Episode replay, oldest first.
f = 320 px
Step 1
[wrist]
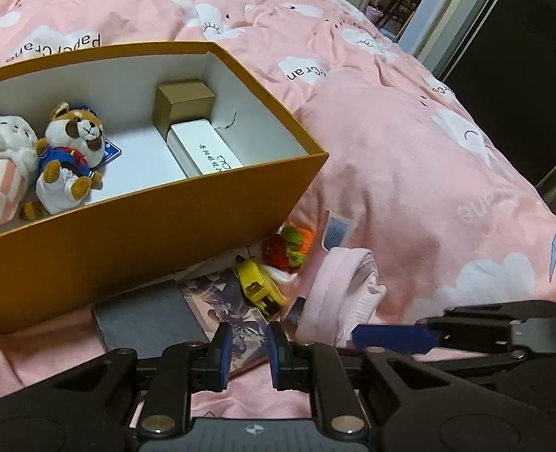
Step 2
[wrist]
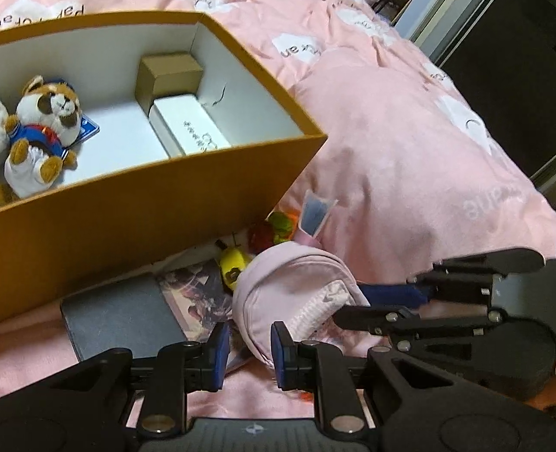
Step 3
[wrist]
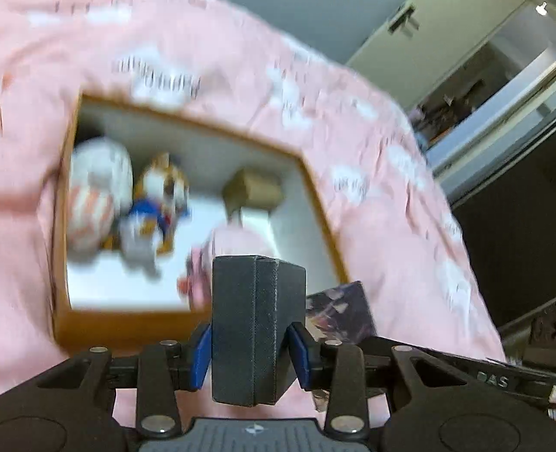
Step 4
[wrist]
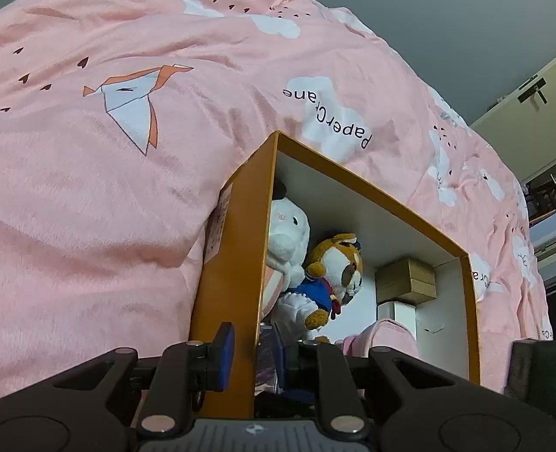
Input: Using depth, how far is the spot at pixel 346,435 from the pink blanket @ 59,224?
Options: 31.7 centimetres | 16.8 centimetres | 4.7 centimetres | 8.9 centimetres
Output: 16.8 centimetres
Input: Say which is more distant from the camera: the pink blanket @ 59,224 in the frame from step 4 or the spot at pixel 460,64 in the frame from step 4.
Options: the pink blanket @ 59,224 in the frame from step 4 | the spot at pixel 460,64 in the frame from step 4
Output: the spot at pixel 460,64 in the frame from step 4
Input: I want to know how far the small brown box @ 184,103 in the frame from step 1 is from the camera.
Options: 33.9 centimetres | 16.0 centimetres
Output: 33.9 centimetres
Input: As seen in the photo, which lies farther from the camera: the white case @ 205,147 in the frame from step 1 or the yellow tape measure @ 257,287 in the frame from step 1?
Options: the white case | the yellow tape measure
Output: the white case
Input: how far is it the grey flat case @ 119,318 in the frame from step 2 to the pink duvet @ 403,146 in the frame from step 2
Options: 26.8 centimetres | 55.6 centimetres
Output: 26.8 centimetres
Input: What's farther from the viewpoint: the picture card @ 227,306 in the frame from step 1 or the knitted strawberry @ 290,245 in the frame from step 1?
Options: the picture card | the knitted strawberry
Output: the knitted strawberry
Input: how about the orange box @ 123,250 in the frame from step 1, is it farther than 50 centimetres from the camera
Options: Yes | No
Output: No
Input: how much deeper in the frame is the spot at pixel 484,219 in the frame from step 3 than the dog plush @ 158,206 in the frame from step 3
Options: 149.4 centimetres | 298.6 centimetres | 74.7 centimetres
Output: 149.4 centimetres
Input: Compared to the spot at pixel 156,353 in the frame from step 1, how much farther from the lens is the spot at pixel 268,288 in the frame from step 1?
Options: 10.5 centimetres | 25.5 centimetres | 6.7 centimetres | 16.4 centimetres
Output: 6.7 centimetres
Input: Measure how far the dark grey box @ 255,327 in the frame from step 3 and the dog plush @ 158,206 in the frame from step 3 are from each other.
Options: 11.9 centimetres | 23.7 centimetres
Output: 23.7 centimetres
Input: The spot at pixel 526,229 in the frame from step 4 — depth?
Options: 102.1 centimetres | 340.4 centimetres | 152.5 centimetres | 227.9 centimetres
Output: 102.1 centimetres
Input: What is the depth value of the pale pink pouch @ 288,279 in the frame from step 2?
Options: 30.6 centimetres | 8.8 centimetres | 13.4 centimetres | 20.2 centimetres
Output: 20.2 centimetres
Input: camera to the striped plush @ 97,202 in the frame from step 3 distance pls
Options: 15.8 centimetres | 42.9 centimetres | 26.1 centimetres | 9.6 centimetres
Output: 26.1 centimetres
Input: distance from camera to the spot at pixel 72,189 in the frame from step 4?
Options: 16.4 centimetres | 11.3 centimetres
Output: 16.4 centimetres
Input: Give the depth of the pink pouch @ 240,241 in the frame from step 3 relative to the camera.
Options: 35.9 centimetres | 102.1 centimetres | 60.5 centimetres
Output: 35.9 centimetres
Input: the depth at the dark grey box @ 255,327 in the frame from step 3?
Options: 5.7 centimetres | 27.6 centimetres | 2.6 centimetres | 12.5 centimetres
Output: 12.5 centimetres
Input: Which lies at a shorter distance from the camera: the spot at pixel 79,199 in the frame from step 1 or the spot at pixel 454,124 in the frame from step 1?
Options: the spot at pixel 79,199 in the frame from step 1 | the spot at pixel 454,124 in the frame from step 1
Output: the spot at pixel 79,199 in the frame from step 1
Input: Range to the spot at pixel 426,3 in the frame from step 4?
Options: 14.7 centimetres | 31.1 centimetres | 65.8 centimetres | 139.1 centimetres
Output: 139.1 centimetres
